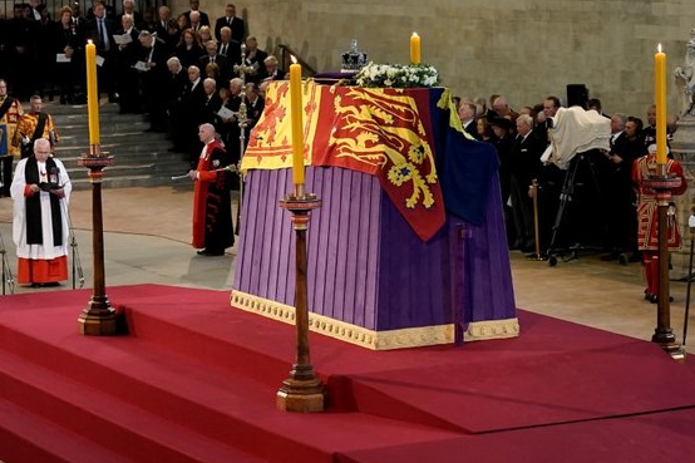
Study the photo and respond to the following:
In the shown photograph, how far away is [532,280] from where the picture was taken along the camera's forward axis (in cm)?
1780

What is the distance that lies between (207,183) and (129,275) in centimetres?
148

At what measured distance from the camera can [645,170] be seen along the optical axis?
17.0 meters

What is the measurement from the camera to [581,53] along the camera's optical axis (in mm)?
22039

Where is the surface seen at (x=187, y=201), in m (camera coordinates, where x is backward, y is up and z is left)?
(-23.35, 0.36, 1.92)

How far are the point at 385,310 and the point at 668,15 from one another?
1079 centimetres

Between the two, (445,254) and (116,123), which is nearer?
(445,254)

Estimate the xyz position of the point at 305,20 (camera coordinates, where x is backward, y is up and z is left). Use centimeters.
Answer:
(-2690, 292, 58)

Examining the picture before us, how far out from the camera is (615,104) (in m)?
21.7

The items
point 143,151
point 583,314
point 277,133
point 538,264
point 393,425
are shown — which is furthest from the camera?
point 143,151

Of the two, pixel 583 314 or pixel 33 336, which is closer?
pixel 33 336

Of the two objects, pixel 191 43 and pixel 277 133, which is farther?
pixel 191 43

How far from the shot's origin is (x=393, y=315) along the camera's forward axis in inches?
429

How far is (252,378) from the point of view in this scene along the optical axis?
11.0 meters

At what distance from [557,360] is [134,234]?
34.8 feet

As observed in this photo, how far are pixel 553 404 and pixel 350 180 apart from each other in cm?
199

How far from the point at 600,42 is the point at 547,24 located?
0.93 m

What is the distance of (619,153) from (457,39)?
225 inches

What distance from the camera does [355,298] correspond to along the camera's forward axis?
1106 cm

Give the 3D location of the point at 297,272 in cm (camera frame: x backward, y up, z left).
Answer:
(-992, -21, 25)

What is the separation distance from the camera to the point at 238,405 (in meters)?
10.5

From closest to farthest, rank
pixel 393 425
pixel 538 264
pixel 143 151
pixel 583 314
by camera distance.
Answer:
pixel 393 425
pixel 583 314
pixel 538 264
pixel 143 151

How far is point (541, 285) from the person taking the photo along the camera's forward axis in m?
17.5
